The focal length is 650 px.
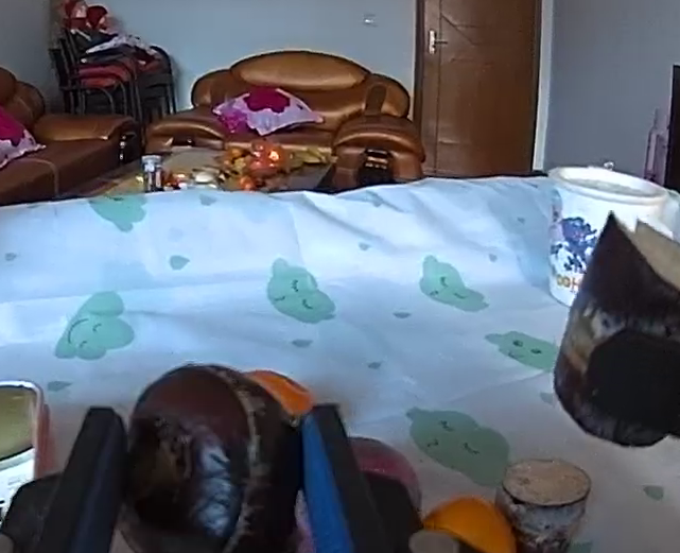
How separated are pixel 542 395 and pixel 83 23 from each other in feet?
14.212

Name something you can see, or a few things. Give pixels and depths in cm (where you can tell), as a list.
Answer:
- reddish fruit (390,465)
- dark brown round fruit (215,476): 10.6 cm

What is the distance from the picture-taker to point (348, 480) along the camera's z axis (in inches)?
3.78

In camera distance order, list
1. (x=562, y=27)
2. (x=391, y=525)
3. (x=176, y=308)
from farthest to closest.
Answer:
(x=562, y=27) → (x=176, y=308) → (x=391, y=525)

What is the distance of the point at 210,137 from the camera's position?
3412mm

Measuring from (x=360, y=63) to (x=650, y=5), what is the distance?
2072 millimetres

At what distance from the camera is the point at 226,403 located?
0.113 m

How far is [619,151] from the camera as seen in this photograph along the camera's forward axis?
3247mm

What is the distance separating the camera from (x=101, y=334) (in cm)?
38.5

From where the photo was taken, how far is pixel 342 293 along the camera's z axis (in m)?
0.476

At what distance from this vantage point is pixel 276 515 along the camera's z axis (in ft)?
0.352

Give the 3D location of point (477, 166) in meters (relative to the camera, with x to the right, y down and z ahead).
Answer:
(0.978, -0.754, 4.430)

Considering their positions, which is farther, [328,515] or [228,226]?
[228,226]

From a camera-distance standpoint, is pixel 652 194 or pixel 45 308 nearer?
pixel 45 308

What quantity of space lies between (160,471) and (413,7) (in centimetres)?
442.7

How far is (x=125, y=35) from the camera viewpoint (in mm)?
3948

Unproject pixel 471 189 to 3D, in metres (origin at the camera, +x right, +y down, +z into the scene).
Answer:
(0.119, -0.076, 0.570)

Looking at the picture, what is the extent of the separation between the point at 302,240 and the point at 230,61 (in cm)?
409.0
